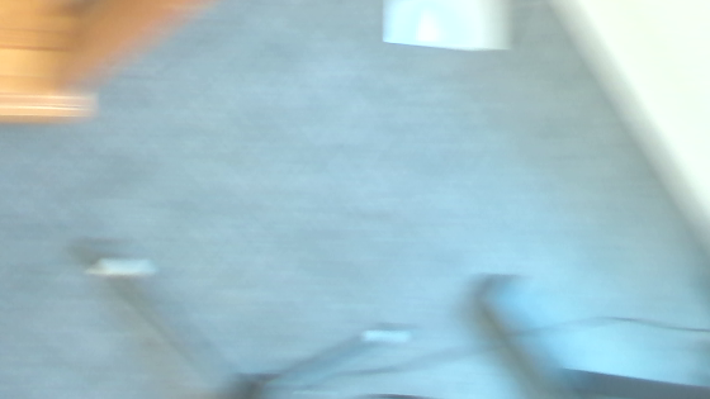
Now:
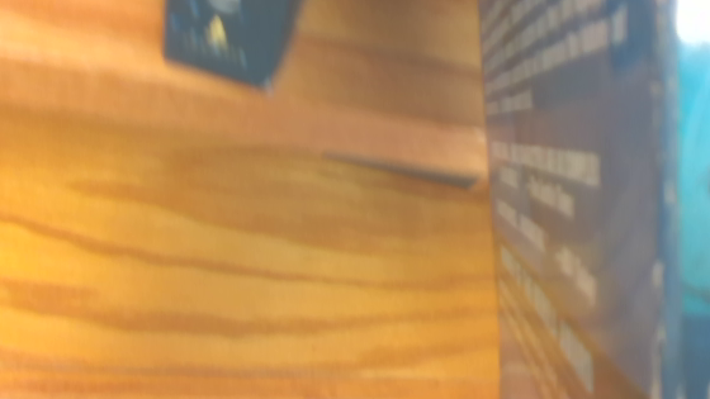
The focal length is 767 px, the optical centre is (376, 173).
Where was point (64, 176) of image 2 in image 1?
out of view
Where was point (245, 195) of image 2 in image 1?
out of view
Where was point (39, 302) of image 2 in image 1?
out of view
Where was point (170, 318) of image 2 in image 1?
out of view
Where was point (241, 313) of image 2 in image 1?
out of view
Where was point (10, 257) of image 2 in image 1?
out of view
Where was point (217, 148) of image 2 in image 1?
out of view
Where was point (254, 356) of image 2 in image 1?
out of view
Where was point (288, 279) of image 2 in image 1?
out of view
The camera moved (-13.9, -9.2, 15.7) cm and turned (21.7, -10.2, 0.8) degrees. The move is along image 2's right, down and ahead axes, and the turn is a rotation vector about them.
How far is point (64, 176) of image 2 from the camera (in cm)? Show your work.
Match in image 1: out of view, so can't triangulate
Estimated depth ≈ 47.7 cm
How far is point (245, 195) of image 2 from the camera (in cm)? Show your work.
Match in image 1: out of view, so can't triangulate
Estimated depth ≈ 52.4 cm
